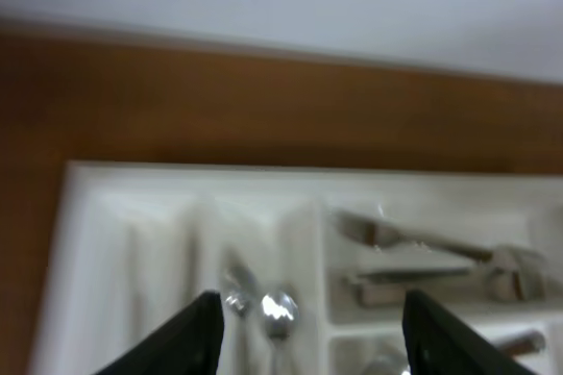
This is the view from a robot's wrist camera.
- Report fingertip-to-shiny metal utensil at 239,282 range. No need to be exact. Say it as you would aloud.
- Nineteen centimetres
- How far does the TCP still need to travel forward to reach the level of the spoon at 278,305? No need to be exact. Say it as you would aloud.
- Fourteen centimetres
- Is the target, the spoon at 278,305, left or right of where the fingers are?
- Left
